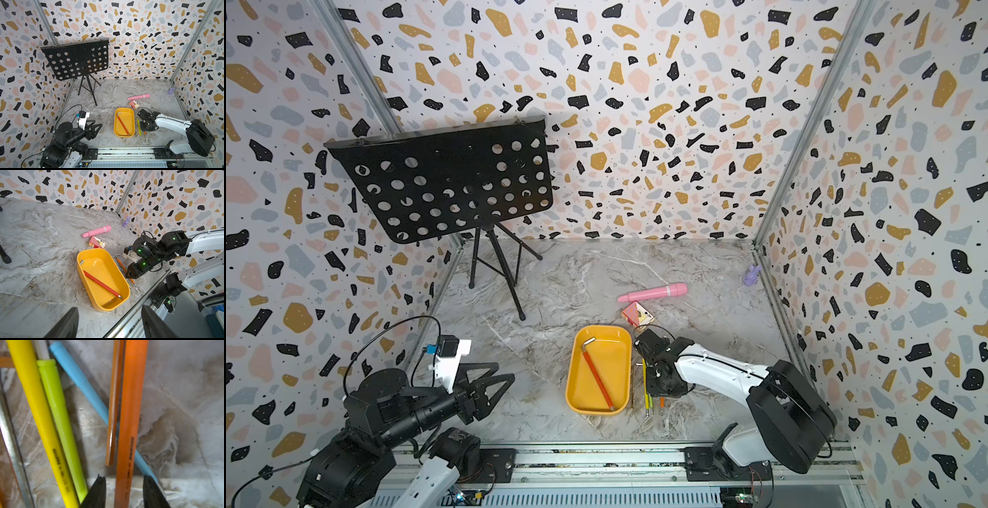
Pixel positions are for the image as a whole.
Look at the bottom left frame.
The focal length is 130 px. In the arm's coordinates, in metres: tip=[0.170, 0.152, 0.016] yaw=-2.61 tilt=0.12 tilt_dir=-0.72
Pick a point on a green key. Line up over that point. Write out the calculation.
Green key: pixel (61, 418)
Spot straight below the gripper: (125, 483)
Offset right in the image ≈ -0.038 m
Offset up in the image ≈ 0.049 m
Image right, in the arm's axes = (cos(yaw), sin(yaw)) = (cos(-2.61), sin(-2.61)) = (-0.862, -0.507)
Image up, in the arm's axes = (-sin(yaw), cos(yaw)) = (0.507, -0.862)
Move = offset right · image right + offset up · image up = -0.038 · (-0.862, -0.507) + 0.049 · (0.507, -0.862) = (0.058, -0.023) m
Goal = tip + move = (0.170, 0.152) + (0.058, -0.023) = (0.228, 0.129) m
Length of the move = √(0.058² + (-0.023)²) = 0.062 m
Already lined up (within 0.02 m)? 0.062 ≥ 0.02, so no
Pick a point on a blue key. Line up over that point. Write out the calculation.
Blue key: pixel (78, 380)
Spot straight below the gripper: (125, 483)
Offset right in the image ≈ -0.027 m
Offset up in the image ≈ 0.069 m
Image right, in the arm's axes = (cos(yaw), sin(yaw)) = (cos(-2.61), sin(-2.61)) = (-0.862, -0.507)
Image up, in the arm's axes = (-sin(yaw), cos(yaw)) = (0.507, -0.862)
Move = offset right · image right + offset up · image up = -0.027 · (-0.862, -0.507) + 0.069 · (0.507, -0.862) = (0.058, -0.046) m
Goal = tip + move = (0.170, 0.152) + (0.058, -0.046) = (0.228, 0.106) m
Length of the move = √(0.058² + (-0.046)²) = 0.074 m
Already lined up (within 0.02 m)? 0.074 ≥ 0.02, so no
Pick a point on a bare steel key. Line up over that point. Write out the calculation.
Bare steel key: pixel (9, 442)
Spot straight below the gripper: (125, 483)
Offset right in the image ≈ -0.079 m
Offset up in the image ≈ 0.030 m
Image right, in the arm's axes = (cos(yaw), sin(yaw)) = (cos(-2.61), sin(-2.61)) = (-0.862, -0.507)
Image up, in the arm's axes = (-sin(yaw), cos(yaw)) = (0.507, -0.862)
Move = offset right · image right + offset up · image up = -0.079 · (-0.862, -0.507) + 0.030 · (0.507, -0.862) = (0.083, 0.014) m
Goal = tip + move = (0.170, 0.152) + (0.083, 0.014) = (0.253, 0.166) m
Length of the move = √(0.083² + 0.014²) = 0.084 m
Already lined up (within 0.02 m)? 0.084 ≥ 0.02, so no
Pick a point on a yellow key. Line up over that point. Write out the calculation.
Yellow key: pixel (37, 406)
Spot straight below the gripper: (125, 483)
Offset right in the image ≈ -0.048 m
Offset up in the image ≈ 0.057 m
Image right, in the arm's axes = (cos(yaw), sin(yaw)) = (cos(-2.61), sin(-2.61)) = (-0.862, -0.507)
Image up, in the arm's axes = (-sin(yaw), cos(yaw)) = (0.507, -0.862)
Move = offset right · image right + offset up · image up = -0.048 · (-0.862, -0.507) + 0.057 · (0.507, -0.862) = (0.070, -0.025) m
Goal = tip + move = (0.170, 0.152) + (0.070, -0.025) = (0.240, 0.127) m
Length of the move = √(0.070² + (-0.025)²) = 0.074 m
Already lined up (within 0.02 m)? 0.074 ≥ 0.02, so no
